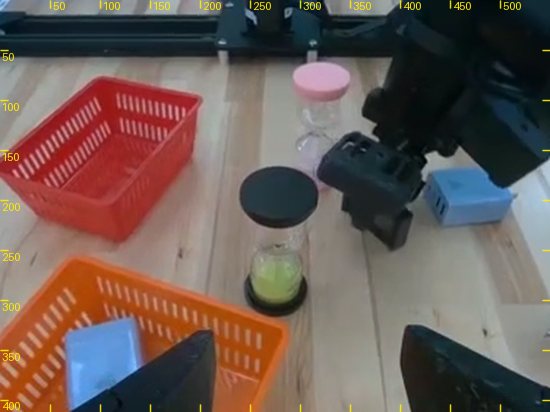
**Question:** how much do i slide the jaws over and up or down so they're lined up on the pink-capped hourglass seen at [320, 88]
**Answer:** 2.6 cm right, 6.1 cm up

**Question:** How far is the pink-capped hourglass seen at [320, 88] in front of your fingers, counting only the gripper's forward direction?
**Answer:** 28.3 cm

